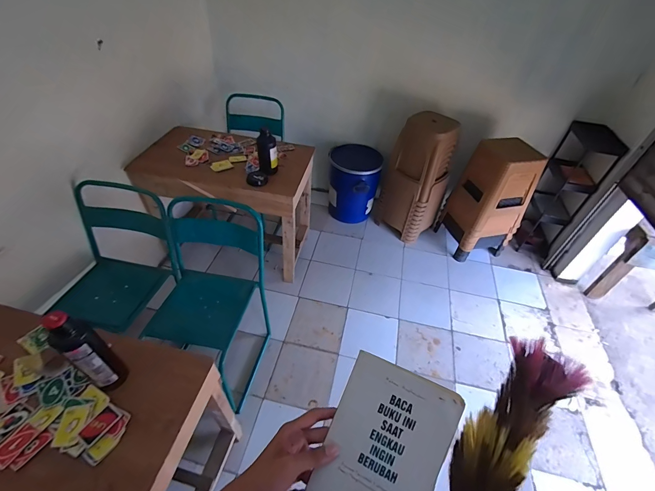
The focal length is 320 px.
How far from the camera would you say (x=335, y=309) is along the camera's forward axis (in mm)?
1821

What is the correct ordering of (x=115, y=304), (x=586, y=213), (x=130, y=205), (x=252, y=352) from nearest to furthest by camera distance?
(x=115, y=304) < (x=130, y=205) < (x=252, y=352) < (x=586, y=213)

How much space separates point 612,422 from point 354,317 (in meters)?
1.260

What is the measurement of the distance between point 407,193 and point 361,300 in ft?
2.422

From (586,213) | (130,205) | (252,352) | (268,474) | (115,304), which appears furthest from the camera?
(586,213)

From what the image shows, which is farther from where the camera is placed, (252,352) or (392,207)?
(392,207)

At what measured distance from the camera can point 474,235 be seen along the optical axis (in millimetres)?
1950

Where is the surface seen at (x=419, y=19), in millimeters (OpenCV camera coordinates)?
(506, -1253, 1750)

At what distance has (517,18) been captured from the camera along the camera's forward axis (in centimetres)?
162.2

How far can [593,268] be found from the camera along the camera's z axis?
6.674 ft

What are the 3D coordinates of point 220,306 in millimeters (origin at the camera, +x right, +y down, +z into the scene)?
(-440, 253, 1302)

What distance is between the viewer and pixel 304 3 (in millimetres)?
1783

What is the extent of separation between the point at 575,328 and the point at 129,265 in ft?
7.740

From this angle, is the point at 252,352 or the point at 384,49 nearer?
the point at 252,352

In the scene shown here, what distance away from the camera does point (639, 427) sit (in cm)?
143.8

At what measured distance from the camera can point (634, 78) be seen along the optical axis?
1.668m

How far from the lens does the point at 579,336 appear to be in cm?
173.8

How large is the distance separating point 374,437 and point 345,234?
1.827 m

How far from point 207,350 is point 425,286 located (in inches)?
51.06

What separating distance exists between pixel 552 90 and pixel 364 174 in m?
1.129

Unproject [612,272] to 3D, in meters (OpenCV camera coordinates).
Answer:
(1.618, 0.154, 1.798)

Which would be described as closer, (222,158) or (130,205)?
(130,205)

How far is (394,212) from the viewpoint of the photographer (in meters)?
2.156
